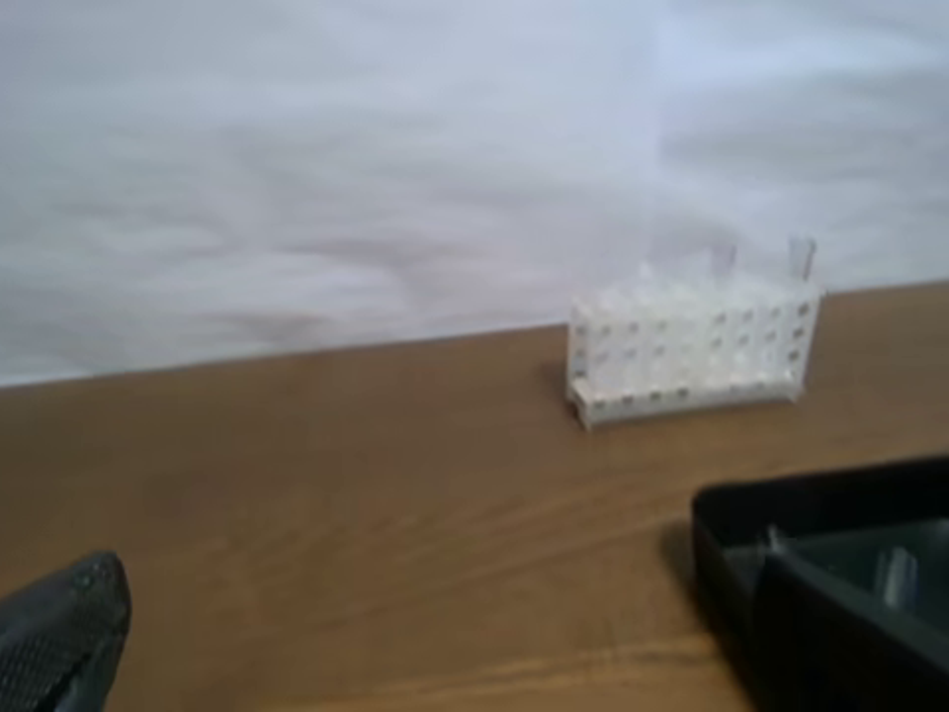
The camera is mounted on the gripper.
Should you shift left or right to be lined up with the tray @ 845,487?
right
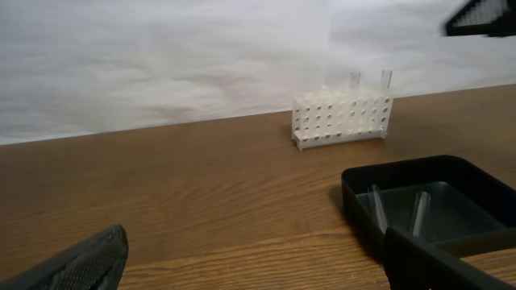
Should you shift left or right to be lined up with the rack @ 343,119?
right
